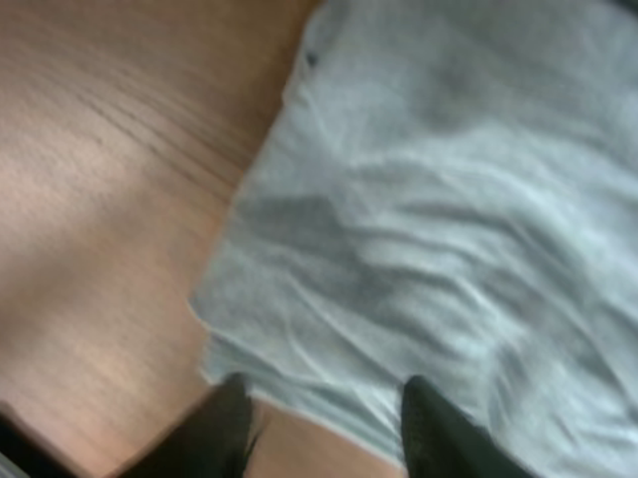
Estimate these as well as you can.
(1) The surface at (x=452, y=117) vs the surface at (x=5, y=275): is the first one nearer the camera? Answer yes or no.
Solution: yes
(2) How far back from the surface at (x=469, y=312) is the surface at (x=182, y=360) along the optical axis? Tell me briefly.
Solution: Something like 8.4 centimetres.
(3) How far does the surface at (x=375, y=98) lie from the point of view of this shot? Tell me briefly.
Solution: The surface at (x=375, y=98) sits about 17.2 centimetres away.
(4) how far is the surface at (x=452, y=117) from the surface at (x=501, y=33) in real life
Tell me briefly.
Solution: It's about 3.2 centimetres.
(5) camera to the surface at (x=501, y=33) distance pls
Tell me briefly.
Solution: Maybe 14.8 centimetres.
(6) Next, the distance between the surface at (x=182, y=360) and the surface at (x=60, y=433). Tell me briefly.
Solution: Around 18.3 centimetres.
